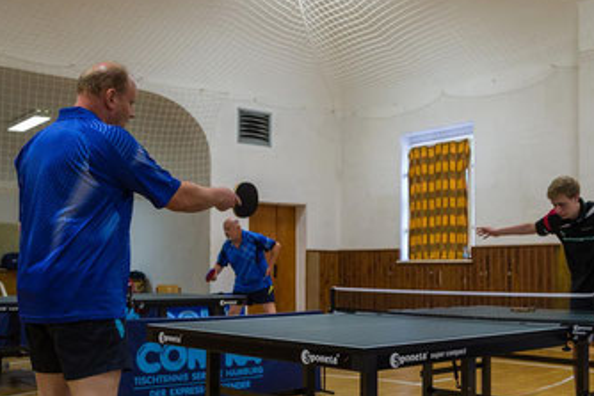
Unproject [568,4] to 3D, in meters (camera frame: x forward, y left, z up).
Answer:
(10.77, -4.23, 3.00)

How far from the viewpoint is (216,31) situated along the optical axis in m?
12.5

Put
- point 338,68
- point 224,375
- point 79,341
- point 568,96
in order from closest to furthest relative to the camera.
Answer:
point 79,341, point 224,375, point 568,96, point 338,68

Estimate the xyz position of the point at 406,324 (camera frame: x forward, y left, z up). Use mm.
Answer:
(3780, -613, -707)

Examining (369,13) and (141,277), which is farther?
(141,277)

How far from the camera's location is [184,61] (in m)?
12.7

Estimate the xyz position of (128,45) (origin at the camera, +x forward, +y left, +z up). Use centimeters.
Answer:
(1214, 282, 256)

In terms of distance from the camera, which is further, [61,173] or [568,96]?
[568,96]

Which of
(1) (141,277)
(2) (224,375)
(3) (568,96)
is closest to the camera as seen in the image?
(2) (224,375)

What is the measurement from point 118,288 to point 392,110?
11815 millimetres

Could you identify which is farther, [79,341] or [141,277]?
[141,277]

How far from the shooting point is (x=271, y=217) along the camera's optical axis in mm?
14146

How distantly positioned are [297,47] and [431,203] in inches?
153

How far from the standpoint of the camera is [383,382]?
23.4 ft

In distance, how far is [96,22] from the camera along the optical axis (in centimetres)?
1170

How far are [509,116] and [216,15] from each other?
5.35 meters

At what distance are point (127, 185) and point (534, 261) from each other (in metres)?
9.91

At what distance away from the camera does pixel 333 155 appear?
581 inches

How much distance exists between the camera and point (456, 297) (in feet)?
38.9

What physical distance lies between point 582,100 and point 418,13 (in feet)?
10.2

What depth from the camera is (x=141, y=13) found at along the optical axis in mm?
11868

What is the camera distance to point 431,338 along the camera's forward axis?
2.95m

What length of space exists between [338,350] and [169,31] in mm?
10474
